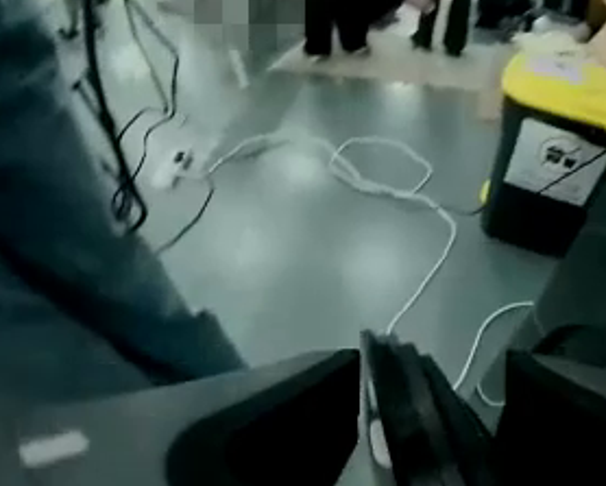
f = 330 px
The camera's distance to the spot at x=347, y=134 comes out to 138 centimeters.
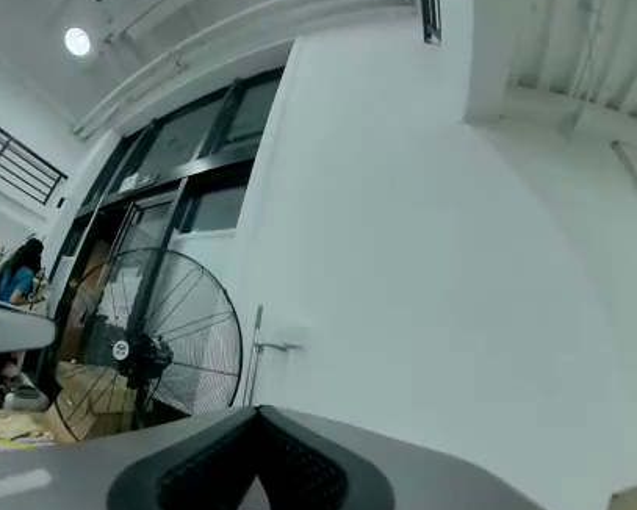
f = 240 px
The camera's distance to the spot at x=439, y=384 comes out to 67 centimeters.
